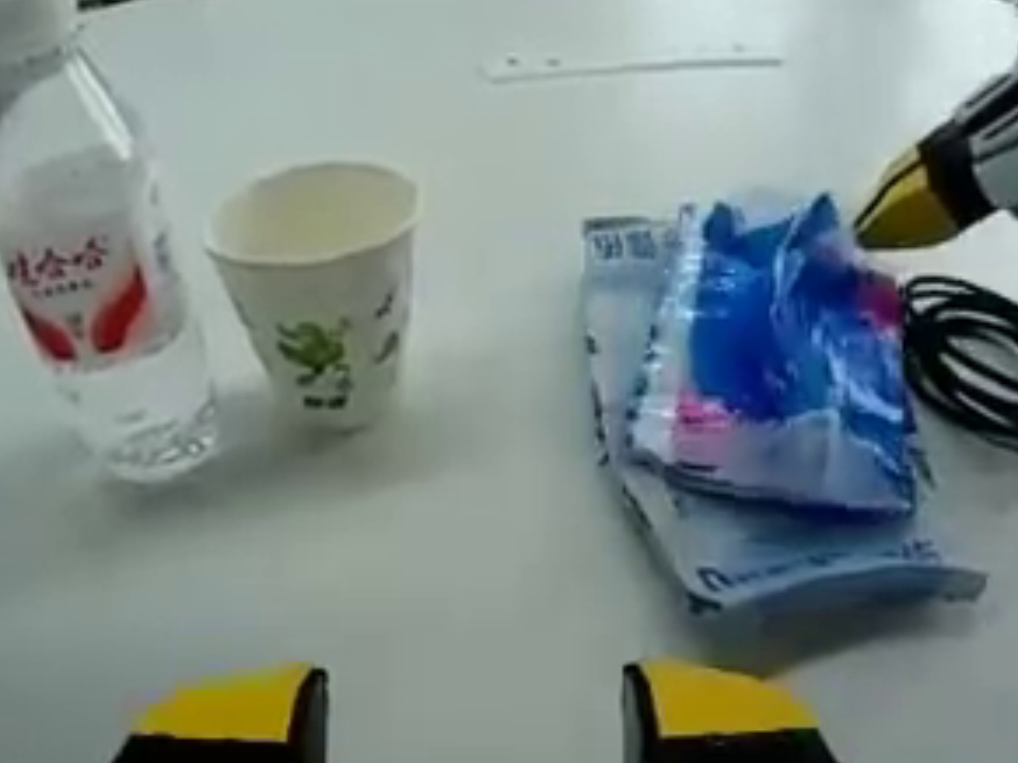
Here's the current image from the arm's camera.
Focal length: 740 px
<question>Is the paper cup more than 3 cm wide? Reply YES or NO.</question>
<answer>YES</answer>
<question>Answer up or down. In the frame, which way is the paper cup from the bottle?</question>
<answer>Down</answer>
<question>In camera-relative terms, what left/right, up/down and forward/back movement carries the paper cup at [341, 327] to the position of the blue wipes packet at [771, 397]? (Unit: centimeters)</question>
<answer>15 cm to the right, then 2 cm down, then 1 cm forward</answer>
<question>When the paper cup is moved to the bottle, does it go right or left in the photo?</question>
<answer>Left</answer>
